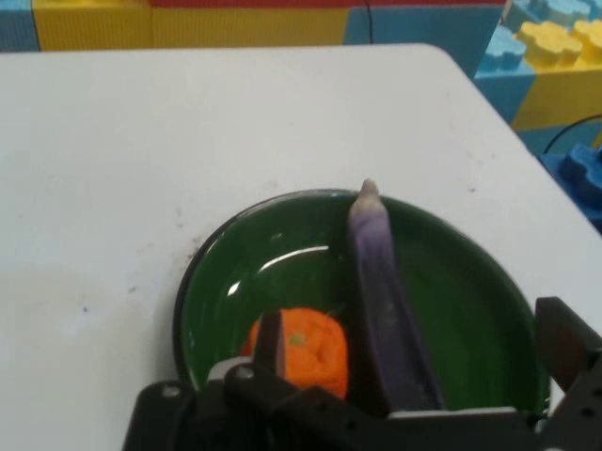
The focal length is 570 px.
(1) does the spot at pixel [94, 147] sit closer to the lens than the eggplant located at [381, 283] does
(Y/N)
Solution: N
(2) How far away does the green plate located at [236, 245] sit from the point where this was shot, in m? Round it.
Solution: Approximately 0.38 m
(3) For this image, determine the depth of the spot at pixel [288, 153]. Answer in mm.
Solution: Approximately 486 mm
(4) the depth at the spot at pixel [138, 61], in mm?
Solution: Approximately 540 mm
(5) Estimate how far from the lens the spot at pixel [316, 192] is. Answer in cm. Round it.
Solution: Approximately 41 cm
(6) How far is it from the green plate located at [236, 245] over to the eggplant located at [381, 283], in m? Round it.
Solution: Approximately 0.10 m
